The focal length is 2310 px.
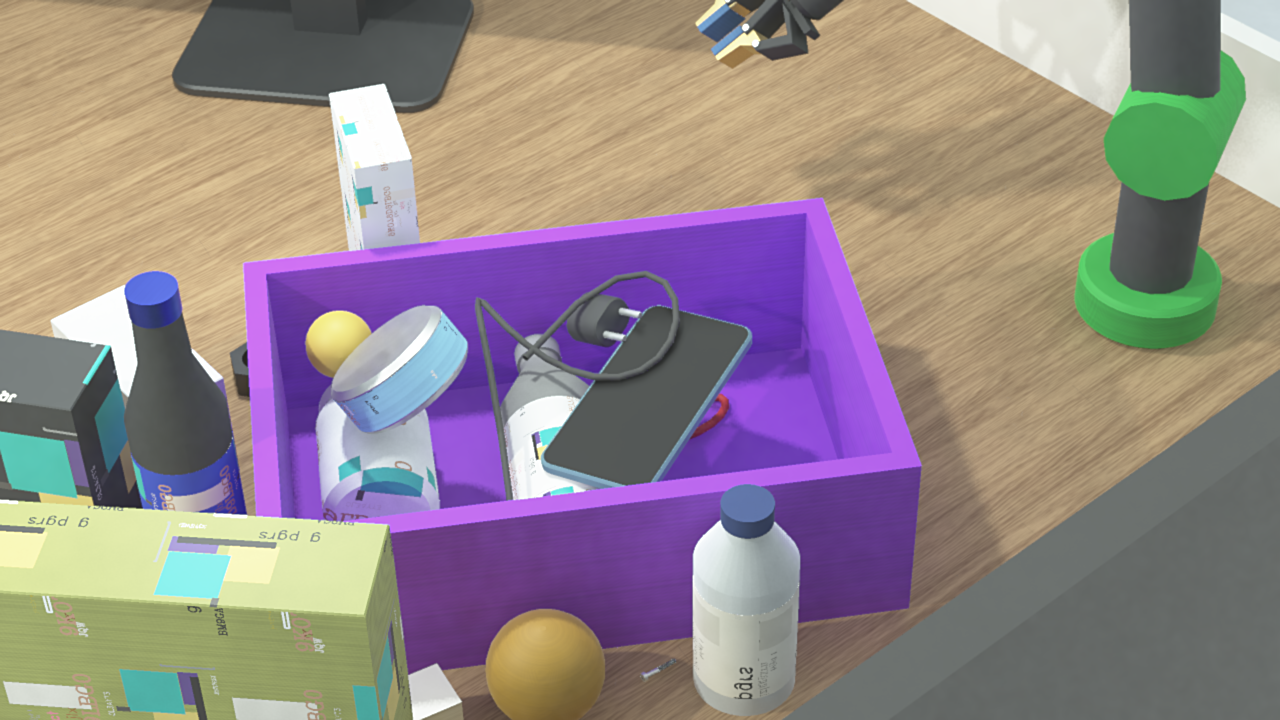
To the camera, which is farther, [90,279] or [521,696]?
[90,279]

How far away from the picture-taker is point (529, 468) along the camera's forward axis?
1.409 metres

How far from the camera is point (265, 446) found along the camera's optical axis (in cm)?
134.9

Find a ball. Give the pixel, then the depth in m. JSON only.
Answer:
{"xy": [545, 667], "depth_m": 1.295}

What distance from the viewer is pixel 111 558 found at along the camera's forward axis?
1069mm

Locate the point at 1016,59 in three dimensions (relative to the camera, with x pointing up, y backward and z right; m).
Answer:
(0.241, -1.852, 0.302)

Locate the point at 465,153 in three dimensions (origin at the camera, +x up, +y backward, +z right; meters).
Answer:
(0.159, -1.770, -0.134)

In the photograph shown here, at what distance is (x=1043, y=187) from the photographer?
1725 mm

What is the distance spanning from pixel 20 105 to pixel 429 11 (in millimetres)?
337

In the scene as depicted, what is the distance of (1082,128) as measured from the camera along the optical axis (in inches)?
70.14

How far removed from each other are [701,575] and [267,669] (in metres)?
0.303

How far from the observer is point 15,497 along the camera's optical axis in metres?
1.383

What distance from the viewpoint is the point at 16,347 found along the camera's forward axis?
1363 millimetres

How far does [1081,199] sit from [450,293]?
0.503m

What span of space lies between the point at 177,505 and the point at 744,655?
0.344 m

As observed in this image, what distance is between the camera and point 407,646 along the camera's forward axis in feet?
4.450

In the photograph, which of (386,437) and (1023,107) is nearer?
(386,437)

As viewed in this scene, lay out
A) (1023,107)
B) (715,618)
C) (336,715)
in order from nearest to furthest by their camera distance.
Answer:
(336,715) < (715,618) < (1023,107)
